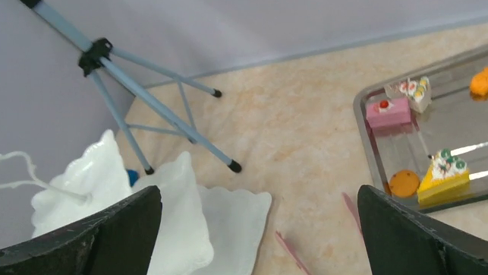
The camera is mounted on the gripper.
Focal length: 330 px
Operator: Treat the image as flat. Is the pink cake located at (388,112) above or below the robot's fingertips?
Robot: In the image, the pink cake located at (388,112) is above the robot's fingertips.
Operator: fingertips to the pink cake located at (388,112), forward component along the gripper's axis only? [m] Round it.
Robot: About 0.30 meters, forward only.
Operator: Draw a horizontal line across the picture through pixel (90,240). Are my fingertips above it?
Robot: Yes.
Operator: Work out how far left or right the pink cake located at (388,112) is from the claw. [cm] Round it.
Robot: Maybe 20 centimeters right.
